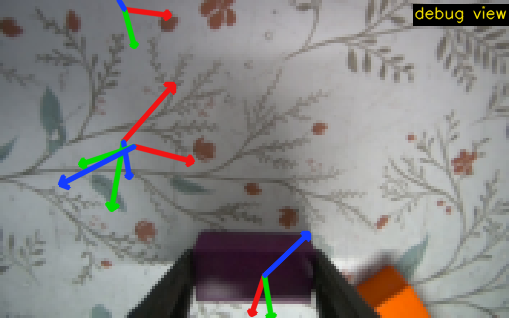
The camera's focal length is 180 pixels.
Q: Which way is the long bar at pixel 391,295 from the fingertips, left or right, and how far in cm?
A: right 7.1
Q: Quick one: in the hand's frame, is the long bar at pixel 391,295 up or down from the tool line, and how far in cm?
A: down 1.2
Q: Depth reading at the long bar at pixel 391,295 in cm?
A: 9.2
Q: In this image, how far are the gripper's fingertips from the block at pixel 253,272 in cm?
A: 1.0
